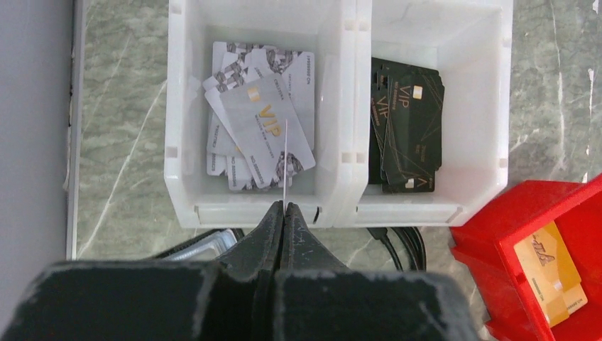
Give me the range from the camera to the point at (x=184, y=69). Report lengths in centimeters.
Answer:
About 19.0 cm.
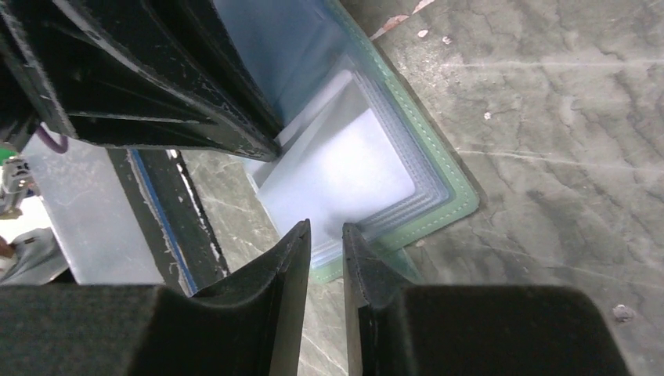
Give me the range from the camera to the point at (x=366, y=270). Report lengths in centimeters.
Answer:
About 8.8 cm.
